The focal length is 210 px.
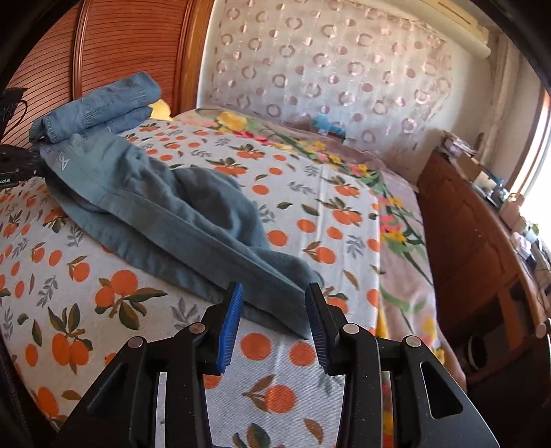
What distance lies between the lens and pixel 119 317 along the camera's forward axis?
0.129m

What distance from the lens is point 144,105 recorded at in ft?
1.177

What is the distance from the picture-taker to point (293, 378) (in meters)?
0.130

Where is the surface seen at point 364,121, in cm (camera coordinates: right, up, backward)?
(80.8, 100.7, -159.5)

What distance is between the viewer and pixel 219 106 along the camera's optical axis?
6.273ft

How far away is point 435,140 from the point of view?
1.407m

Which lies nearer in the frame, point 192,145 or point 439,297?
point 192,145

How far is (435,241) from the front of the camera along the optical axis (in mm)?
1226

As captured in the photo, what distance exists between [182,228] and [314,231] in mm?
134

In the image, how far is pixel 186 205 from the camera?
190 millimetres

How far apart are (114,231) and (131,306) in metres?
0.080

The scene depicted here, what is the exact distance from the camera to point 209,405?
10.5 centimetres

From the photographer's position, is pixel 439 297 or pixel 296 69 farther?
pixel 296 69

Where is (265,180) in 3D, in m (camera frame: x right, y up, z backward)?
(-0.010, 0.074, -0.283)

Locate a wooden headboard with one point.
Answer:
[103,45]

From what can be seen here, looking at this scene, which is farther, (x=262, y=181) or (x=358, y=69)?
(x=358, y=69)

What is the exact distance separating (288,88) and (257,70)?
0.352m

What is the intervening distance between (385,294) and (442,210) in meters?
1.205
